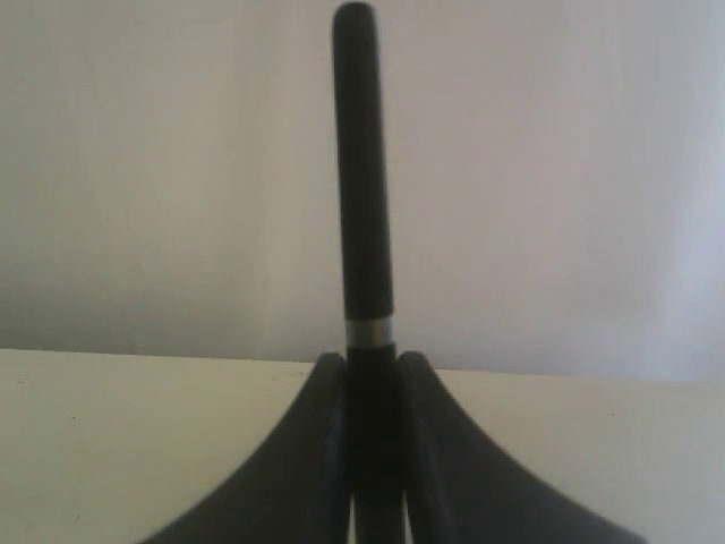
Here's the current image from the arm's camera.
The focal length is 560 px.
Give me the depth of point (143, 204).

756 millimetres

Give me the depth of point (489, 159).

655 millimetres

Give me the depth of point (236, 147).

701 millimetres

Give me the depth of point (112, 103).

712 millimetres

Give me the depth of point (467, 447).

82 millimetres

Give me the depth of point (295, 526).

63 millimetres

